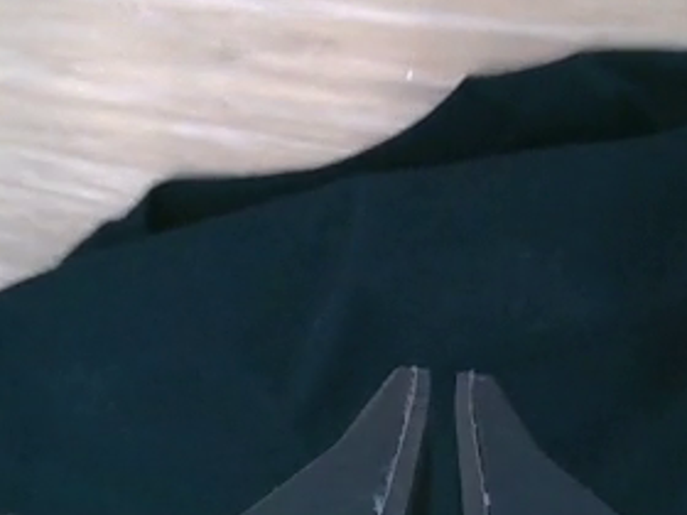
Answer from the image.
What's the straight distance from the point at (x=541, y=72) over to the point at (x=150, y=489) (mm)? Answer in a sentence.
Taking depth into account, the point at (x=541, y=72) and the point at (x=150, y=489) are 198mm apart.
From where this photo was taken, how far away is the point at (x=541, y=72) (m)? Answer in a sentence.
From the viewpoint of this photo, the point at (x=541, y=72) is 0.267m away.
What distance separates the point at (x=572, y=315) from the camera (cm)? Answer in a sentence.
Measured from the camera, the point at (x=572, y=315) is 25.6cm away.
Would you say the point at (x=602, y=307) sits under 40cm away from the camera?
Yes.
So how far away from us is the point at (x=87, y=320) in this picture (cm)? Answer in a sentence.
In camera coordinates, the point at (x=87, y=320) has a depth of 34.5cm.
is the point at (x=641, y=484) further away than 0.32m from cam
No.
